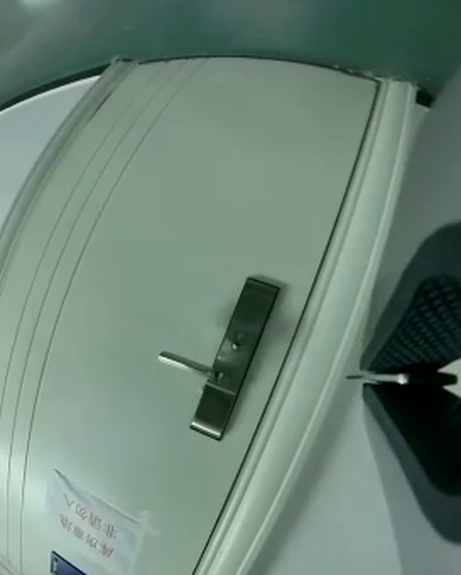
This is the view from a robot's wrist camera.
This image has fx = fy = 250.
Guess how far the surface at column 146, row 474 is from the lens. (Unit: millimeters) 437 mm.
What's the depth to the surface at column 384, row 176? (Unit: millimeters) 552 mm.
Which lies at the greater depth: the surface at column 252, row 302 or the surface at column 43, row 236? The surface at column 43, row 236.
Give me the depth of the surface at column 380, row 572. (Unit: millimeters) 273 mm.
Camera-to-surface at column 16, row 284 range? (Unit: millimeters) 672 mm.
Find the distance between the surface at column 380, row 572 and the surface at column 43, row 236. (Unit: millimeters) 1259 mm.
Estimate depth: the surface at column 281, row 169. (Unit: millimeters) 614 mm.
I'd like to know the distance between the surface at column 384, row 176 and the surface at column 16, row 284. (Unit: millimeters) 1019 mm.
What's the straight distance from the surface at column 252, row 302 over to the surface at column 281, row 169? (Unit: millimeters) 336 mm.
